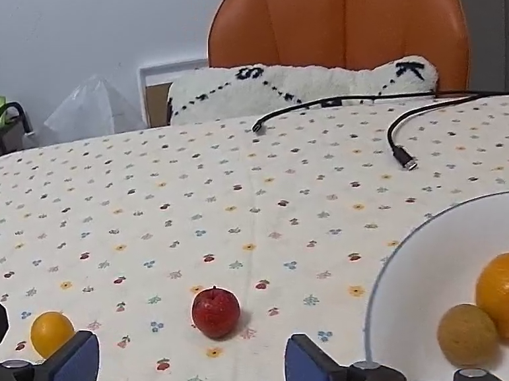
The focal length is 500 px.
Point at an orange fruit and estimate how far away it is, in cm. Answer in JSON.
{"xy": [51, 331], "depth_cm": 24.9}
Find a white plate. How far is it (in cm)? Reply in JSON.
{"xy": [440, 242], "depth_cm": 21.9}
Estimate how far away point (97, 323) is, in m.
0.276
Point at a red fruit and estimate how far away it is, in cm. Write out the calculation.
Position in the image: (213, 312)
Opposite edges: (216, 287), (216, 340)
Apparent span = 340 - 287 = 53 px
Real span ≈ 2.7 cm
Depth = focal length × real span / apparent span = 500 × 2.7 / 53 = 25.5 cm
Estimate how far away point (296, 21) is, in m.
0.848
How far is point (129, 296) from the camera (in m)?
0.291
